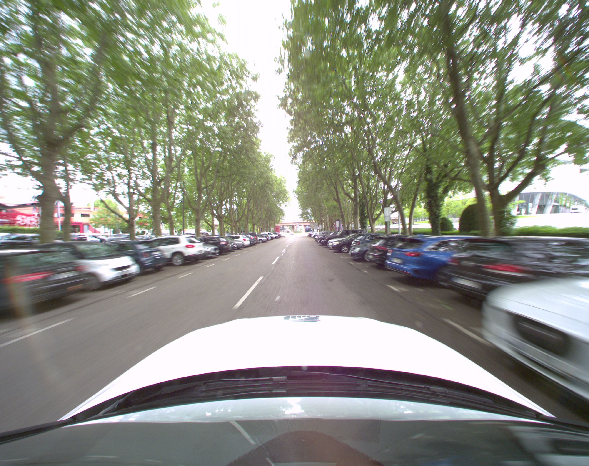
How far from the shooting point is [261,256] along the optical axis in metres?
14.6

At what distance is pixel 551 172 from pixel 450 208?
41.8m

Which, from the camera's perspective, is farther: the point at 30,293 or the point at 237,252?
the point at 237,252

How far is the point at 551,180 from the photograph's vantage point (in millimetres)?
19041

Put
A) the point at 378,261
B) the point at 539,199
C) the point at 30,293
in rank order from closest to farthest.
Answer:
1. the point at 30,293
2. the point at 378,261
3. the point at 539,199

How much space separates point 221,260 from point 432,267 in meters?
11.2

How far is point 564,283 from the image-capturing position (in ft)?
8.24

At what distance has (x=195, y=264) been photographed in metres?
11.9

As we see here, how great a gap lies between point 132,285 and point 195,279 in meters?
1.97

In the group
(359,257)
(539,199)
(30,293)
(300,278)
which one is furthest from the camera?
(539,199)

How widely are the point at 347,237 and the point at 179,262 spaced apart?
12781mm

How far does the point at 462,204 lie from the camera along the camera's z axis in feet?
180

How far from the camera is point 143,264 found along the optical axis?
9.08 meters

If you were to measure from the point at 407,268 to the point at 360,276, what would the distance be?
1.77 m

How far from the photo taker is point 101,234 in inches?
2182

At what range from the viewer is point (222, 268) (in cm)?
1010

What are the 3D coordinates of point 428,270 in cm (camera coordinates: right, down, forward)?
(358, 105, 605)

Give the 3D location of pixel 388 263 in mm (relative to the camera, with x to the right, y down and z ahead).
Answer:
(2945, 1023, 7185)

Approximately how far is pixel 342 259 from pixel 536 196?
107 metres

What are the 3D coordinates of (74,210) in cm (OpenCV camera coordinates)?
(-6451, -601, 6348)

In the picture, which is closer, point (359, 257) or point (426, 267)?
point (426, 267)

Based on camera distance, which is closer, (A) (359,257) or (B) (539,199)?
(A) (359,257)

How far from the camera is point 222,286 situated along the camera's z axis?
261 inches
